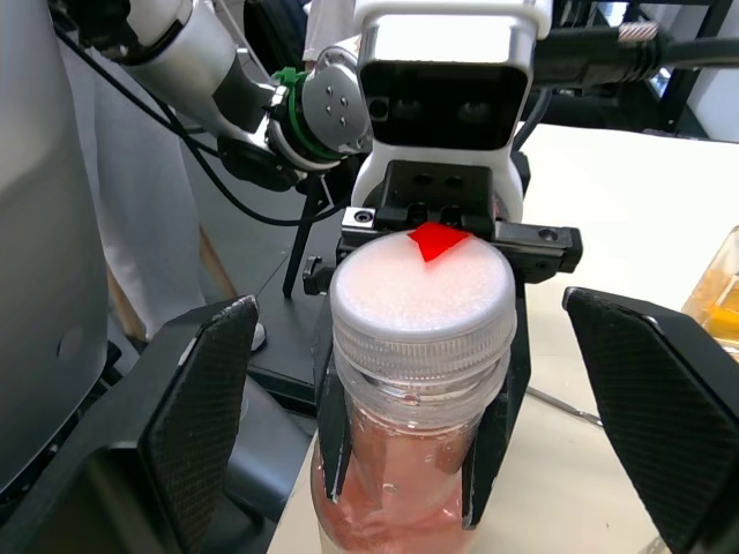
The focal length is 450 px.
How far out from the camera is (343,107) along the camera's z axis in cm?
27.2

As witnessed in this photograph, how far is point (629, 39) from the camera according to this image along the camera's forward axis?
110 mm

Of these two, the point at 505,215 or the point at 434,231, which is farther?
the point at 505,215

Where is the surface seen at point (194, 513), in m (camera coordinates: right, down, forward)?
(-0.027, 0.036, 0.069)

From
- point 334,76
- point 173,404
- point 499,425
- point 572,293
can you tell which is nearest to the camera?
point 173,404

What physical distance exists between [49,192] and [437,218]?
21.4 cm

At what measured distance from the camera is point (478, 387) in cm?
9.5

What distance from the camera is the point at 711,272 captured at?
12.22 inches

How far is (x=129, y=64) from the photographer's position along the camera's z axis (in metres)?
0.274

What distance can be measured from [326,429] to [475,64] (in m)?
0.099

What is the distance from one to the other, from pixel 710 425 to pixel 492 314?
1.47 inches

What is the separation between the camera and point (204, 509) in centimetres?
7.2

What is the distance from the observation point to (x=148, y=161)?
2.701 ft

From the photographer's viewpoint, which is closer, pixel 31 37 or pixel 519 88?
pixel 519 88

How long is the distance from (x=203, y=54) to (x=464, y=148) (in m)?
0.224

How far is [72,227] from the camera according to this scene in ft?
0.856

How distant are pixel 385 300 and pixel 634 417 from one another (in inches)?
1.93

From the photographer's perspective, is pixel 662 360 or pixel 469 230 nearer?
pixel 662 360

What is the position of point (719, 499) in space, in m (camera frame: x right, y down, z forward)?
(0.047, 0.030, 0.060)

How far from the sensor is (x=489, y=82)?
0.103m

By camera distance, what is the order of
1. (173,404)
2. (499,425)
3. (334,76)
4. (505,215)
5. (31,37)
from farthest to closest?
(334,76) > (31,37) > (505,215) > (499,425) > (173,404)

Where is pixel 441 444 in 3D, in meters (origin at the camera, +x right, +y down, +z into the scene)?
(0.017, 0.039, 0.105)

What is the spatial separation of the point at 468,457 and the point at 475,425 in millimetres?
13
